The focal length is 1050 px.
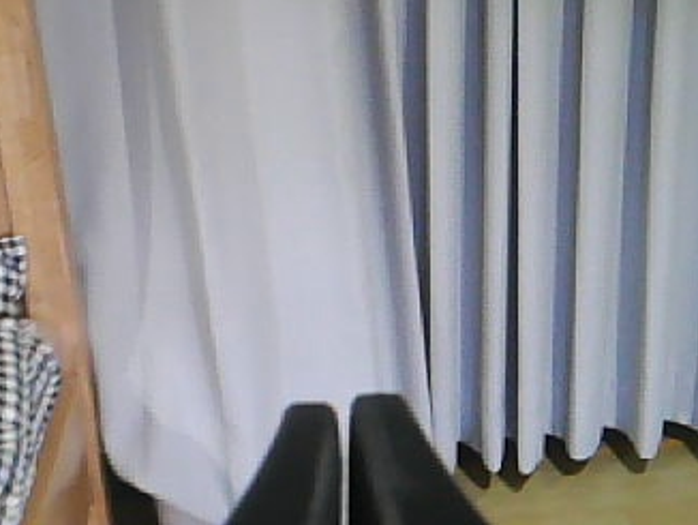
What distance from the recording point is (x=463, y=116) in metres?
1.60

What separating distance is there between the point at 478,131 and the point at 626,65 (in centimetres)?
24.1

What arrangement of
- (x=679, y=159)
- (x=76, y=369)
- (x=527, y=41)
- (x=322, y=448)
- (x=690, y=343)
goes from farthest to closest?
(x=690, y=343), (x=679, y=159), (x=527, y=41), (x=76, y=369), (x=322, y=448)

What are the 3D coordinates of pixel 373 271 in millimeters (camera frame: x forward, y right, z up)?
(1543, 37, -13)

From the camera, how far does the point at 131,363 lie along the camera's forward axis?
1.47 m

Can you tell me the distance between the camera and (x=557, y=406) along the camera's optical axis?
1812 millimetres

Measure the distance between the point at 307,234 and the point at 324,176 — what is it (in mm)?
84

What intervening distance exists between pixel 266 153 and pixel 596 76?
1.675 ft

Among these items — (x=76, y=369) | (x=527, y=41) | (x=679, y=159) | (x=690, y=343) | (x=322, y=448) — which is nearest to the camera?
(x=322, y=448)

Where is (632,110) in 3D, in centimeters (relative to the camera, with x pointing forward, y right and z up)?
(164.0, 43.9, 23.5)

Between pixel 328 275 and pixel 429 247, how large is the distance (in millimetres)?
212

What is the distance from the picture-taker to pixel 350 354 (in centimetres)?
151.2

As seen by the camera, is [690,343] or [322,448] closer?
[322,448]

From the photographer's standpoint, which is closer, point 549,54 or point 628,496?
point 549,54

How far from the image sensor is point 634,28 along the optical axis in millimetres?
1596

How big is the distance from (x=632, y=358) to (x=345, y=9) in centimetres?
78.0

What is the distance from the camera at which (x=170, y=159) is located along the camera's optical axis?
4.601 ft

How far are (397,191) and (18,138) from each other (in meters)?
0.56

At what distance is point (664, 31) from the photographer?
1.55 metres

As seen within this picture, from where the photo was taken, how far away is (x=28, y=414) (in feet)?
3.75

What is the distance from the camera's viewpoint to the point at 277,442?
10.5 cm

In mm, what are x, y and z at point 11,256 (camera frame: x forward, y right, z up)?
(1324, -419, 8)

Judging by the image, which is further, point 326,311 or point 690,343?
point 690,343
